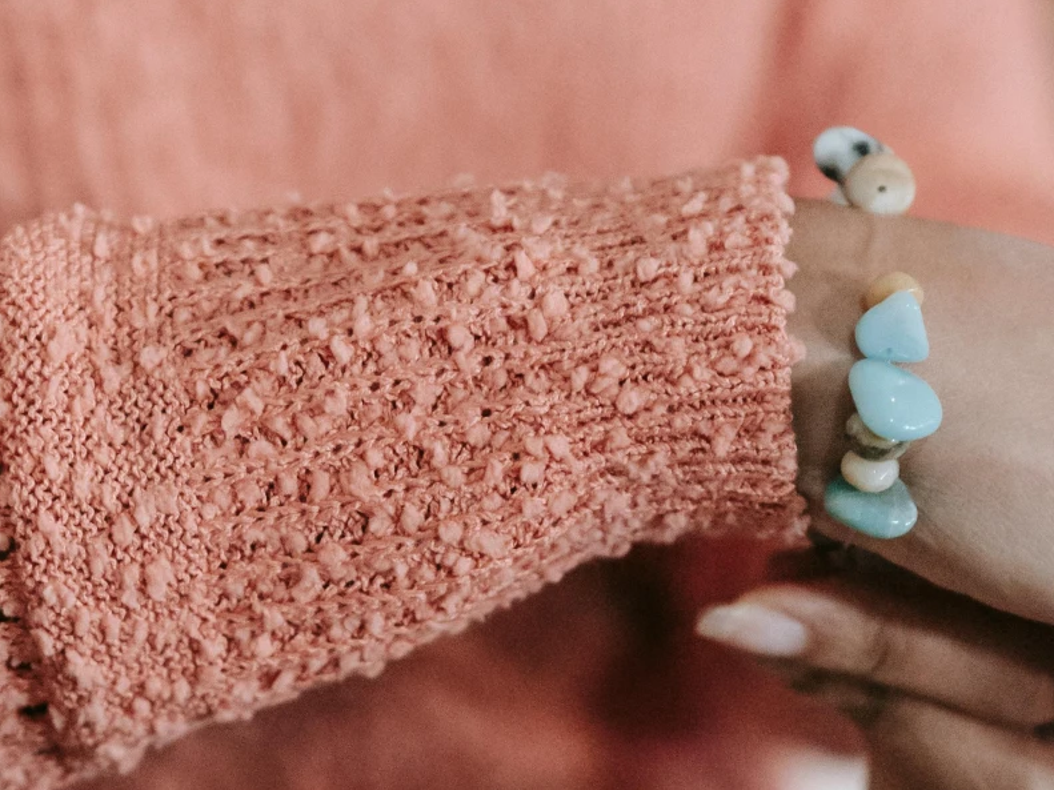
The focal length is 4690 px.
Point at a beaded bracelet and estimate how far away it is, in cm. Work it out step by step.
Location: (880, 351)
Edges: (870, 135), (886, 536)
Size in pixels = sqrt((886 - 870)**2 + (536 - 135)**2) = 401 px
True size ~ 5.3 cm
Distance from the camera = focal length * true size / size in pixels = 4690 * 5.3 / 401 = 62.0 cm
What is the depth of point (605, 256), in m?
0.62
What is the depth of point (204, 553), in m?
0.62
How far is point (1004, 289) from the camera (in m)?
0.62
